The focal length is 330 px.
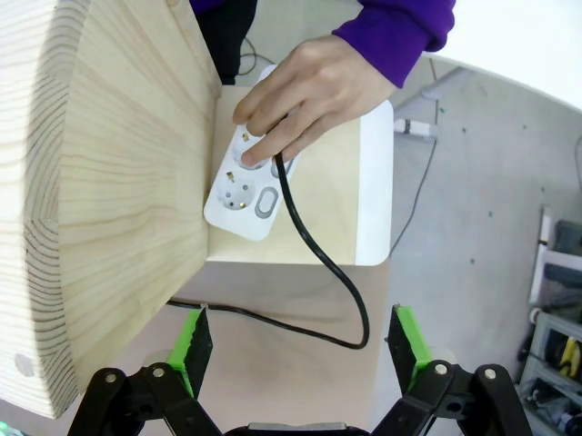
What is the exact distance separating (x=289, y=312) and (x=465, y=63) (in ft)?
1.524

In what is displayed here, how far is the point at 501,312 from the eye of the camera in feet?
4.641

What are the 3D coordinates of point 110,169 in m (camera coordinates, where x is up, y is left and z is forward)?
(0.023, 0.074, 0.121)

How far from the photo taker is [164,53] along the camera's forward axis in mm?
163

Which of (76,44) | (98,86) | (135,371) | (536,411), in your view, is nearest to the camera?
(76,44)

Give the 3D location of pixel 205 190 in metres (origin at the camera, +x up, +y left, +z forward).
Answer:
(0.035, 0.087, 0.326)

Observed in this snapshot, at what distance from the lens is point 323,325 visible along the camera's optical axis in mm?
428

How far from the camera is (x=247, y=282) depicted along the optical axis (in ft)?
1.367

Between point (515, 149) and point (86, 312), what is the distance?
177.4 centimetres

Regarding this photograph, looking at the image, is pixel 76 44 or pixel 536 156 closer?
pixel 76 44

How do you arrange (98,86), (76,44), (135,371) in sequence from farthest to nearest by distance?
(135,371)
(98,86)
(76,44)

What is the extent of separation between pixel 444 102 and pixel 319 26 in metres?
0.647

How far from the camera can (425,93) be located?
85.2 centimetres

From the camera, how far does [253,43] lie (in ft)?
4.066

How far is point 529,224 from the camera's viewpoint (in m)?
1.391

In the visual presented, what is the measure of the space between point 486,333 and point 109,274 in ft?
5.760

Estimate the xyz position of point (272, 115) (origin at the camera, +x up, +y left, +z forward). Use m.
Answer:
(0.088, 0.015, 0.255)

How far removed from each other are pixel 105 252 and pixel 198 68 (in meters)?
0.191

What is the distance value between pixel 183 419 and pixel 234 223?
25.3cm

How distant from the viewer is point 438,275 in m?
1.379

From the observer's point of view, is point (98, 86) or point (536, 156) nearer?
point (98, 86)

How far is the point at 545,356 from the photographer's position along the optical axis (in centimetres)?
127.1

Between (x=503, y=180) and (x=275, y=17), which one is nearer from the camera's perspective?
(x=275, y=17)
